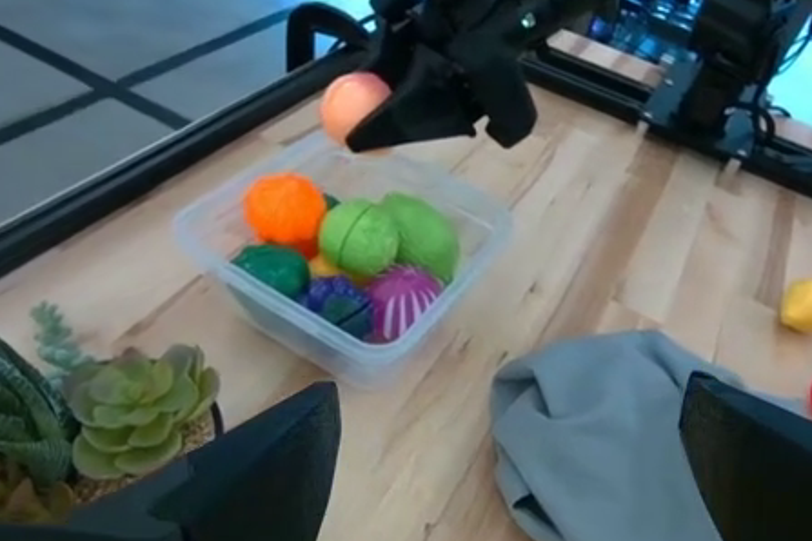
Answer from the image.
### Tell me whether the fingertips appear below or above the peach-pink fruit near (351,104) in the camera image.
Below.

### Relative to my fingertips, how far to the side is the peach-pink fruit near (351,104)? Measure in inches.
Left: 2.9 inches.

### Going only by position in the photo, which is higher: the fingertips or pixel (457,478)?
The fingertips.

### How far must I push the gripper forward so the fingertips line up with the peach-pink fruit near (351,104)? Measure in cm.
Approx. 29.0 centimeters.

